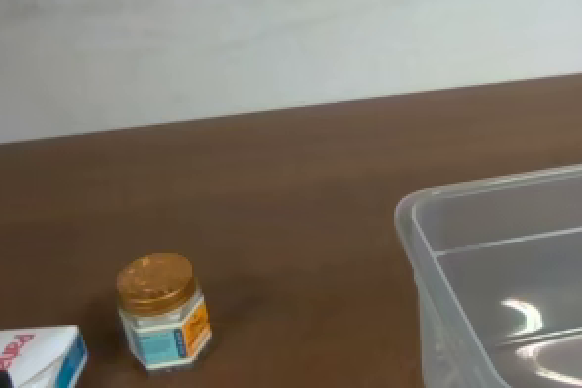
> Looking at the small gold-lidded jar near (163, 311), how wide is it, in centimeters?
About 4.3 centimeters.
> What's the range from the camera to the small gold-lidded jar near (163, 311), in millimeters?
About 318 millimeters.
